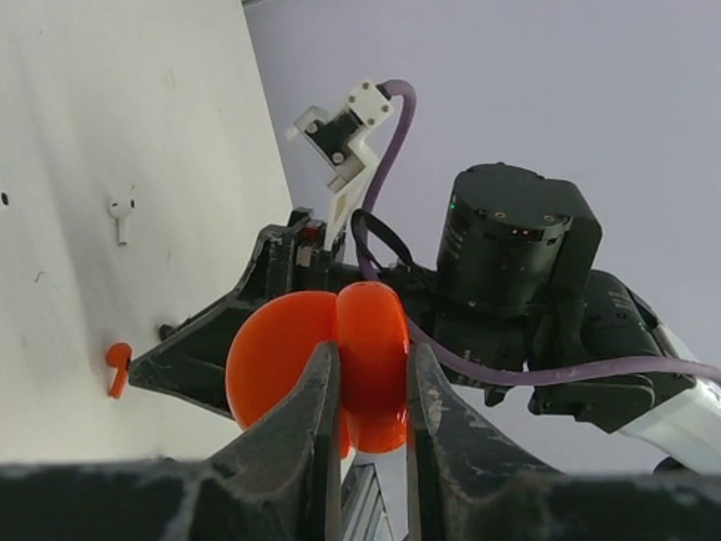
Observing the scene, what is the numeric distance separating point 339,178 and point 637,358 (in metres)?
0.174

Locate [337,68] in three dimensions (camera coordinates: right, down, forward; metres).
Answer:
(-0.032, -0.290, 0.833)

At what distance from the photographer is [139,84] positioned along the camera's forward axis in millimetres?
458

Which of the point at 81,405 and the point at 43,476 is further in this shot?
the point at 81,405

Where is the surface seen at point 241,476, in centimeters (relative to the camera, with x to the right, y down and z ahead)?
(-1.4, 2.5, 7.0)

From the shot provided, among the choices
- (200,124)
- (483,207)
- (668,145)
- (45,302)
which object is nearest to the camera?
(483,207)

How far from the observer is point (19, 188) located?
0.307 meters

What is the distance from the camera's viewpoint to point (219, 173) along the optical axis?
57.5 cm

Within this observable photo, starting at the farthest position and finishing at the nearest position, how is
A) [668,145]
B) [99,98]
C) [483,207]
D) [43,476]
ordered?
[668,145], [99,98], [483,207], [43,476]

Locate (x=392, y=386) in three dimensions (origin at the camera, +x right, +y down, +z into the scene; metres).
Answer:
(0.008, 0.029, 0.142)

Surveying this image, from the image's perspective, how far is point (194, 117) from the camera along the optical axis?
0.546m

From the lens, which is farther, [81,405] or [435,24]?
[435,24]

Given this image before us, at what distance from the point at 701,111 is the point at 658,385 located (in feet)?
2.006

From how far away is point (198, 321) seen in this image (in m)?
0.298

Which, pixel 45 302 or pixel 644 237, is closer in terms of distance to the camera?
pixel 45 302

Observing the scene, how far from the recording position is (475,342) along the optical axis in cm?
29.2

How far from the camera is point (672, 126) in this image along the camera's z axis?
766mm

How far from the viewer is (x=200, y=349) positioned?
0.991 ft

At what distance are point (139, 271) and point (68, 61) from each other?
5.54 inches

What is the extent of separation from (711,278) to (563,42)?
0.386m

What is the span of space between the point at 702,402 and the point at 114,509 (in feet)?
1.199

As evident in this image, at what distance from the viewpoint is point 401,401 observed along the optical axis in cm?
14.3

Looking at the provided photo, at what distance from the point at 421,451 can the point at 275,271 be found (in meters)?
0.203
